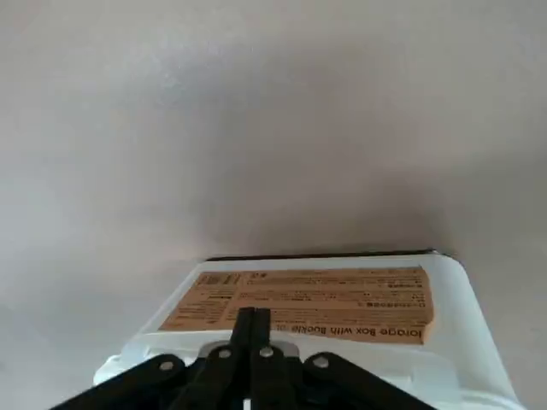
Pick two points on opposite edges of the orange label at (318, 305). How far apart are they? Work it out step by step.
Real span ≈ 15.1 cm
Opposite edges: (177, 305), (432, 305)
Span in pixels = 432 - 177 = 255 px
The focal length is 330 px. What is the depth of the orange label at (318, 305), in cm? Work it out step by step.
Distance from the camera = focal length · real span / span in pixels = 330 · 15.1 / 255 = 19.5 cm
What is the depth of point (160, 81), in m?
0.21
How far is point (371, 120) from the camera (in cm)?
18.6
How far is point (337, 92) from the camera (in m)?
0.18
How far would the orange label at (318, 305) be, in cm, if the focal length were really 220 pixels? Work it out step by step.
Distance from the camera = focal length · real span / span in pixels = 220 · 15.1 / 255 = 13.0 cm
